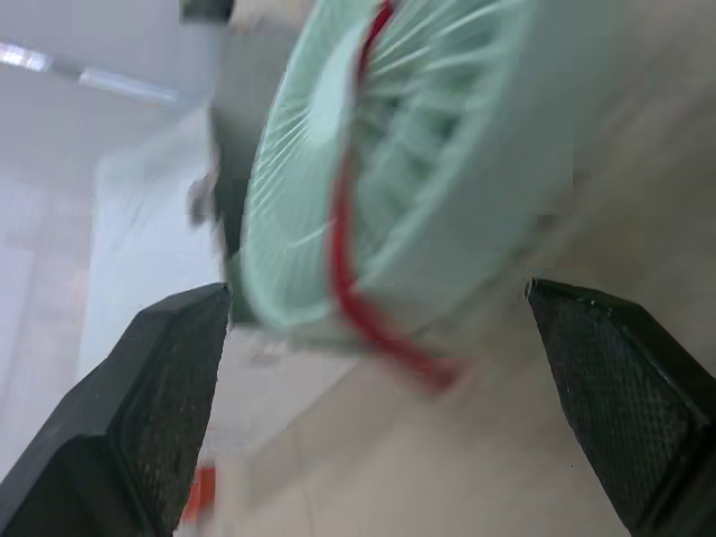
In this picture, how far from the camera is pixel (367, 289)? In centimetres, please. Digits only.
8.2
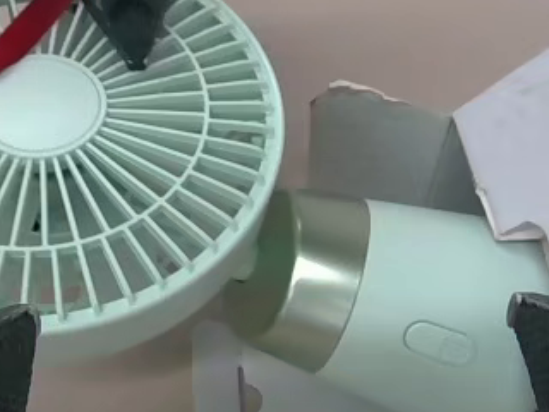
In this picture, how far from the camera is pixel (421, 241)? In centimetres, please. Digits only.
19.1
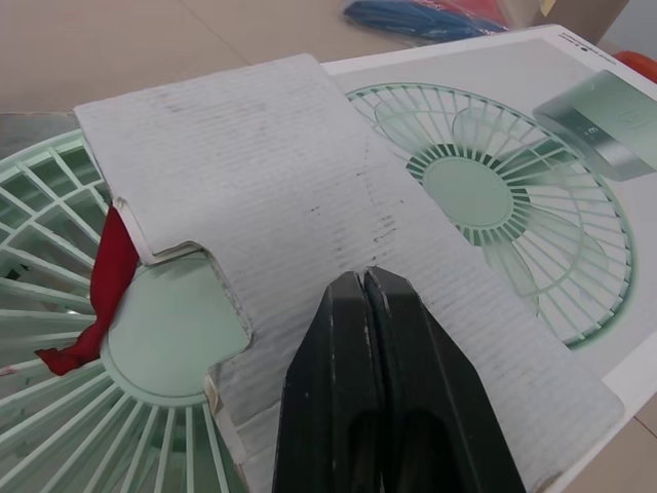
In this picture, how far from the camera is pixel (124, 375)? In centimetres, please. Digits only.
8.5
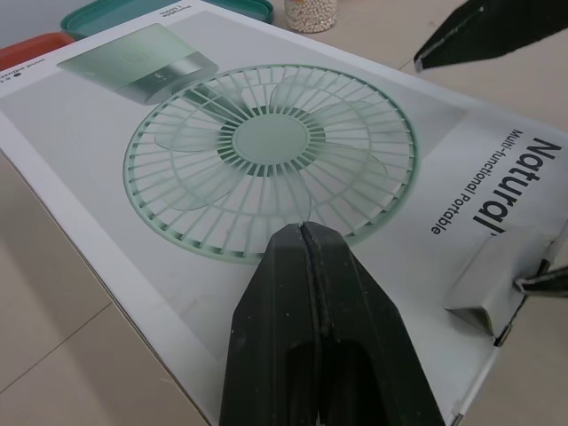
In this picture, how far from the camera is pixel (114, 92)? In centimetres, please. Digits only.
16.0
